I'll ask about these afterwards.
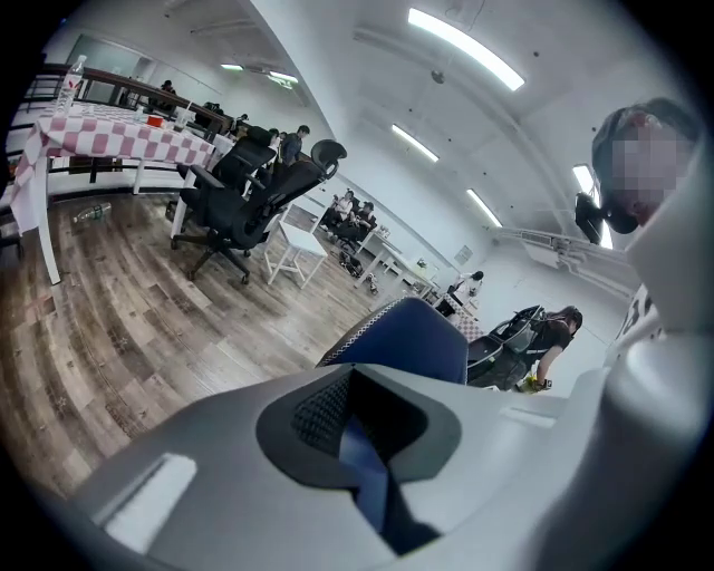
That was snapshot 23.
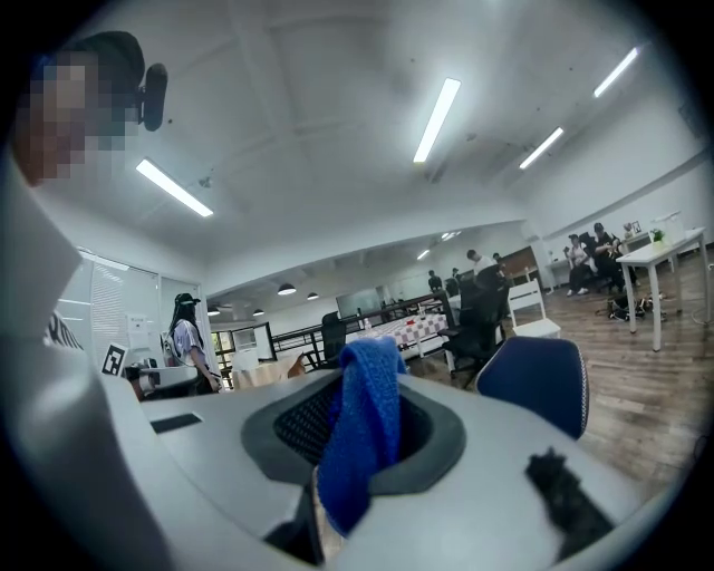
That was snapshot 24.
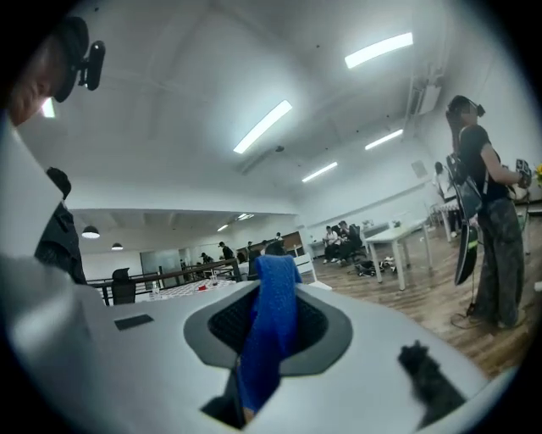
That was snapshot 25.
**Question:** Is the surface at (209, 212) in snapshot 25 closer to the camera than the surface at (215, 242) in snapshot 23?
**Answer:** No

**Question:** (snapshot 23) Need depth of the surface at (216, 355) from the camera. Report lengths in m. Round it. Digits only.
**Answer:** 0.7

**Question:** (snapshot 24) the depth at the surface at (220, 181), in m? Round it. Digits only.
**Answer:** 2.1

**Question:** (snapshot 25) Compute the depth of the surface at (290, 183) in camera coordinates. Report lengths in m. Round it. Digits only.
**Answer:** 5.2

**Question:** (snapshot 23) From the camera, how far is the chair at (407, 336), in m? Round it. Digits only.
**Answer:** 0.4

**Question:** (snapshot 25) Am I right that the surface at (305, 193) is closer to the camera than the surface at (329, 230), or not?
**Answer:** No

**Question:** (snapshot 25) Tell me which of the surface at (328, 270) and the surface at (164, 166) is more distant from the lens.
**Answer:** surface at (328, 270)

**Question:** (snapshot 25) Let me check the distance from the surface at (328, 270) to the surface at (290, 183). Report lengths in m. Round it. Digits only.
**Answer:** 3.6

